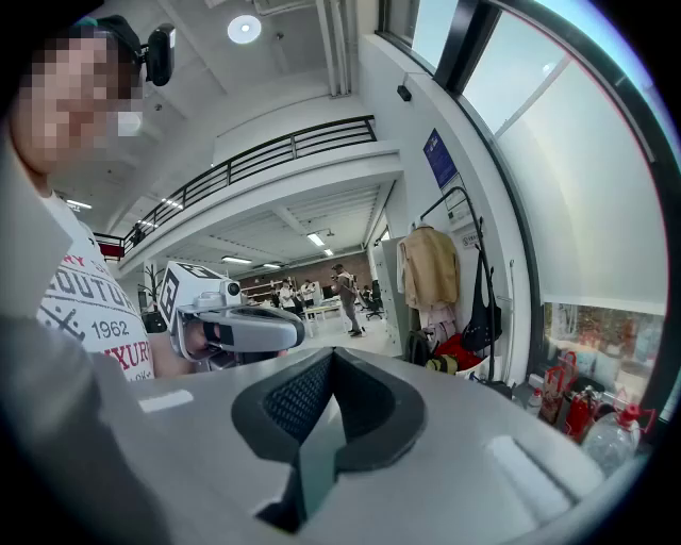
Depth reading at point <466, 236>? Give it in meters. 1.14
Find the real distance, not the image one, between the black bag at <481, 320> and the coat rack at <478, 229>. Give it in meters. 0.54
Report the depth value at the beige coat at <428, 267>. Give it in meters. 1.38
Along the viewing direction, how far away is the black bag at <481, 320>? Give it in meters. 0.74
Work out how far the coat rack at <478, 229> is from the camera's viewpoint. Give it in meters. 0.75
Depth-wise, which is further back, point <289, 154> or point <433, 343>? point <289, 154>
Tell me the distance between the beige coat at <428, 267> and point <466, 236>. Give it in meters. 0.43
Range to point <382, 265>? Give it in meters. 2.73
